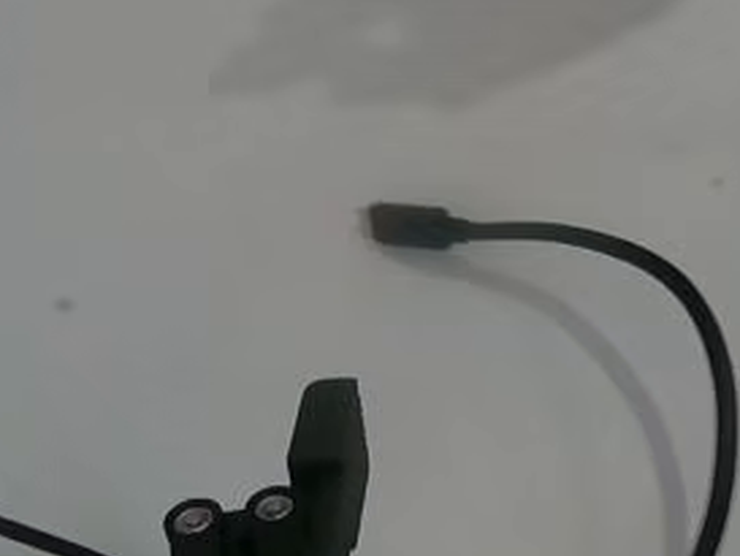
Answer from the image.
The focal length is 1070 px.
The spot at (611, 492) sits 248 mm from the camera.
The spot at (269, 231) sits 327 mm from the camera.
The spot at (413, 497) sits 264 mm from the camera.
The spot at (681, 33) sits 327 mm from the camera.
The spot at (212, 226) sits 336 mm from the camera.
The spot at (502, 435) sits 265 mm from the camera.
